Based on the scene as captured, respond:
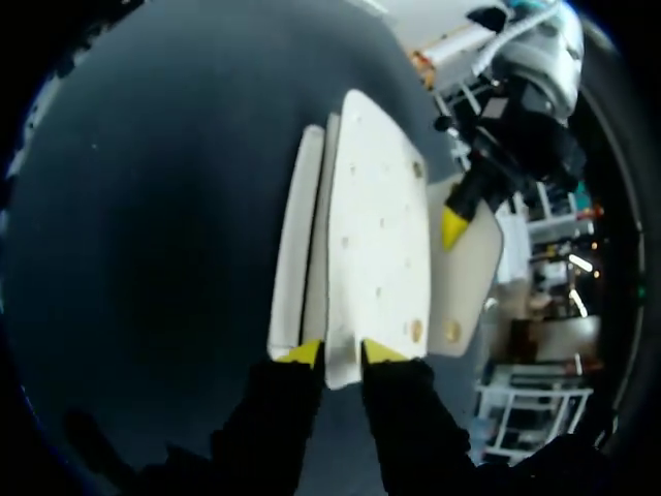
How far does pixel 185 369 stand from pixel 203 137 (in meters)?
0.161

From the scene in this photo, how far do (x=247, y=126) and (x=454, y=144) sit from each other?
321.1cm

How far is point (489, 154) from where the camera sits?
139 mm

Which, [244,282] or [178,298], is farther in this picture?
[244,282]

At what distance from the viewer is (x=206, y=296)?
11.7 centimetres

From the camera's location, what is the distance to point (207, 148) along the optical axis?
12.4 centimetres

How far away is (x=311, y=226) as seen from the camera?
161 millimetres

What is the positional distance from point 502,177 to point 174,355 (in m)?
0.288

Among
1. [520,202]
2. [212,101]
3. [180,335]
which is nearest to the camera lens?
[180,335]

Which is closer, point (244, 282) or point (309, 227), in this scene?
point (244, 282)

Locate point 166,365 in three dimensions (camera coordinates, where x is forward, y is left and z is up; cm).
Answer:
(9.2, 10.8, -6.7)

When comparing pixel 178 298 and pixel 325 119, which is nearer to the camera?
pixel 178 298

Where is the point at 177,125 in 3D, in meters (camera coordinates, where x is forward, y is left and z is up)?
(0.108, 0.123, 0.099)

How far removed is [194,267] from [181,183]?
0.058 m

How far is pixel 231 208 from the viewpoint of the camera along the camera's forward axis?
134mm

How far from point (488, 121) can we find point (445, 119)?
40mm

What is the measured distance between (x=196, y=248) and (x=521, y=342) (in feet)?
15.268

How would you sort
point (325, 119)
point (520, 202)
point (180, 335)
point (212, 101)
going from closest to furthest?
point (180, 335) < point (212, 101) < point (325, 119) < point (520, 202)

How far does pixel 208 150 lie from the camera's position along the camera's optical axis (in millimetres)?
124

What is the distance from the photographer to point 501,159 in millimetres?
135

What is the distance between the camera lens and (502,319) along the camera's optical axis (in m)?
3.145

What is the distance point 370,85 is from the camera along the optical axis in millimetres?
263

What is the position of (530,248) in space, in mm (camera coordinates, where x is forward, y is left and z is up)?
(1140, -1348, 64)
